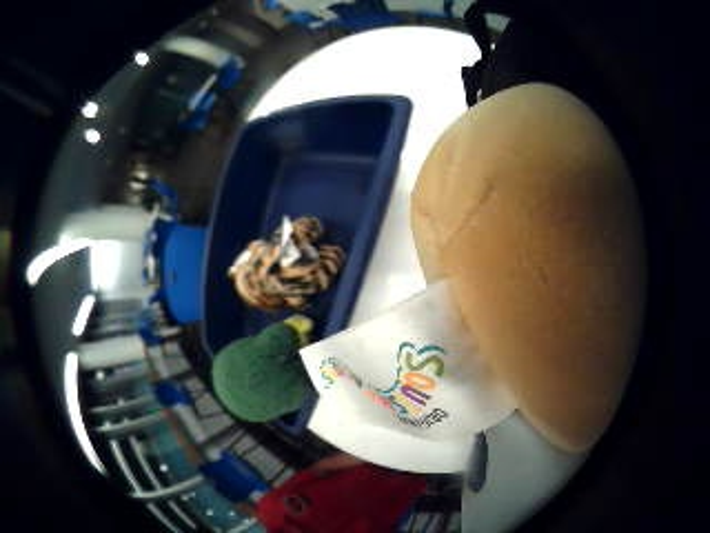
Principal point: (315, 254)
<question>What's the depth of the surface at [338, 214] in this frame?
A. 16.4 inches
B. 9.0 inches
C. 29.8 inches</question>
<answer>B</answer>
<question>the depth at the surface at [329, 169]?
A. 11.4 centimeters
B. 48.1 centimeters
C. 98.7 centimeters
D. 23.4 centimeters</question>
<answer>D</answer>
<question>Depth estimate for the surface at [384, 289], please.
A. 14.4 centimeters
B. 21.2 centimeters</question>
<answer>B</answer>
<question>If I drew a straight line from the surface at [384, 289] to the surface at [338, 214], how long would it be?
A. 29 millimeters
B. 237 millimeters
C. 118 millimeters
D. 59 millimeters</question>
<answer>C</answer>
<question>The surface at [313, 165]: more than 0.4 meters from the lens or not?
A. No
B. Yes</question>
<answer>A</answer>
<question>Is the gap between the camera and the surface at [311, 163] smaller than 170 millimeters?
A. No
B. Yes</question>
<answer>A</answer>
